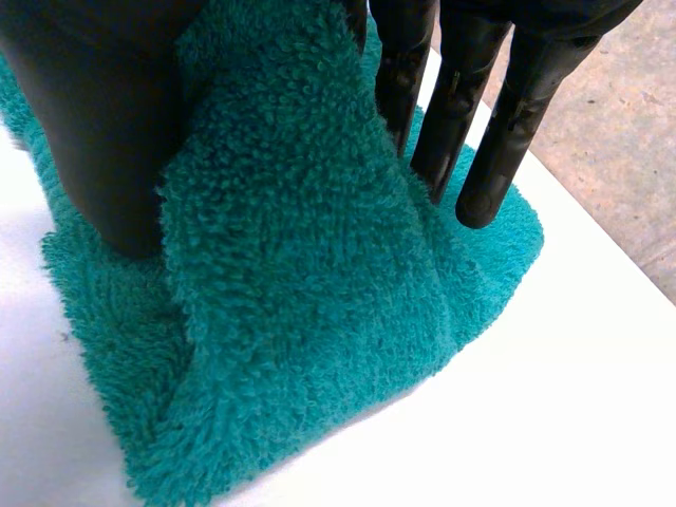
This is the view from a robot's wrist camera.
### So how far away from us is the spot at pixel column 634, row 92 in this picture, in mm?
532 mm

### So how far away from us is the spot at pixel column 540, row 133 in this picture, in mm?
620 mm

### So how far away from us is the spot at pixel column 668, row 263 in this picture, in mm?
498 mm

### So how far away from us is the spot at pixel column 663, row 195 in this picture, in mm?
504 mm

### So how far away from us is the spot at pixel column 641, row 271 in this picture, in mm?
504 mm

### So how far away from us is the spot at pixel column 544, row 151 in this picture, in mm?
615 mm

